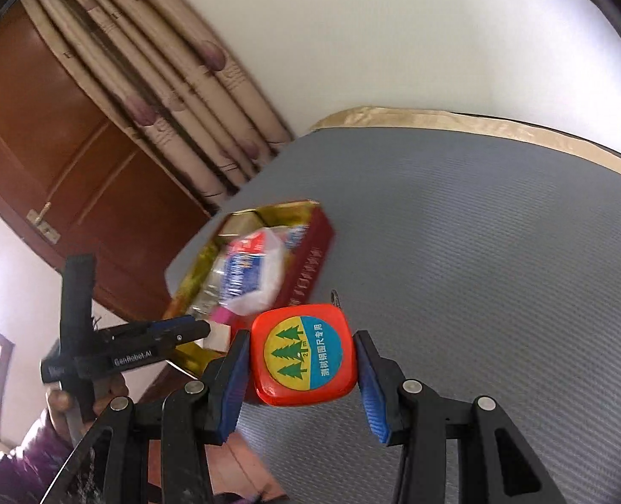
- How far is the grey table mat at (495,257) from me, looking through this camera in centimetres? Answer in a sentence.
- From the viewpoint of this photo, the grey table mat at (495,257) is 20.0 centimetres away.
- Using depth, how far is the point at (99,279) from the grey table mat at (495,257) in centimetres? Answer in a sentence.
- The 3D distance between the point at (99,279) and the grey table mat at (495,257) comes to 113.8 centimetres.
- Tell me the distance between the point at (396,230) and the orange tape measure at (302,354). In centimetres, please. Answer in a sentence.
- Between the point at (396,230) and the orange tape measure at (302,354), the distance is 21.7 centimetres.
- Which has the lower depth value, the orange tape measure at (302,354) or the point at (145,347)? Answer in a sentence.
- Out of the orange tape measure at (302,354) and the point at (145,347), closest to the camera is the orange tape measure at (302,354).
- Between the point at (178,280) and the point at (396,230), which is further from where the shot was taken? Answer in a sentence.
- Checking the point at (396,230) against the point at (178,280), the farther from the camera turns out to be the point at (178,280).
